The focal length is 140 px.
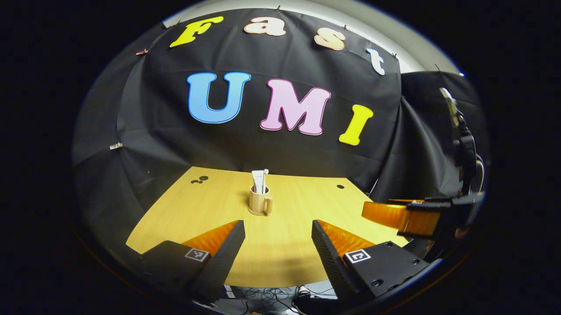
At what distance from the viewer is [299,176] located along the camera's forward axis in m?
0.900

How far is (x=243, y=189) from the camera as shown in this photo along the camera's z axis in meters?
0.676

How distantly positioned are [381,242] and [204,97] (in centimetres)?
106.5

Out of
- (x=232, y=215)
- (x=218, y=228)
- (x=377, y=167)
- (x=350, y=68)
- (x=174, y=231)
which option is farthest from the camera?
(x=377, y=167)

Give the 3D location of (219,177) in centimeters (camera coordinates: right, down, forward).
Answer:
(-34.3, 10.9, 73.9)

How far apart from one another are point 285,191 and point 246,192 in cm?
20.0

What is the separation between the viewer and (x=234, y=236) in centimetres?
10.8

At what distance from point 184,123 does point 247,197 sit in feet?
1.840

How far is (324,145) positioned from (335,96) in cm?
34.6

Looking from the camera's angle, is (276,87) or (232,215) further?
(276,87)

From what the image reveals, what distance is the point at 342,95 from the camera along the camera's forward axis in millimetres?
682

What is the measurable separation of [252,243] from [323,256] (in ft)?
1.208

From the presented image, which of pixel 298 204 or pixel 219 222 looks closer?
pixel 219 222

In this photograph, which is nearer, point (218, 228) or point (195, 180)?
point (218, 228)

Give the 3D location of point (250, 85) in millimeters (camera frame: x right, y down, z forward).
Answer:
(-148, -421, 594)

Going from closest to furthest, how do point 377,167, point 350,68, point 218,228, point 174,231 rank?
point 218,228 → point 174,231 → point 350,68 → point 377,167

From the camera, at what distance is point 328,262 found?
0.250 ft

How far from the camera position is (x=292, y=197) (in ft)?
2.164

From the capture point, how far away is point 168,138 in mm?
596

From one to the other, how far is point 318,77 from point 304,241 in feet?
2.857

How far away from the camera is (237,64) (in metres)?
0.529

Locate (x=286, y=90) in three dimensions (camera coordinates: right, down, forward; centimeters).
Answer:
(3.3, -40.6, 63.7)

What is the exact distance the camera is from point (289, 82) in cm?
61.7
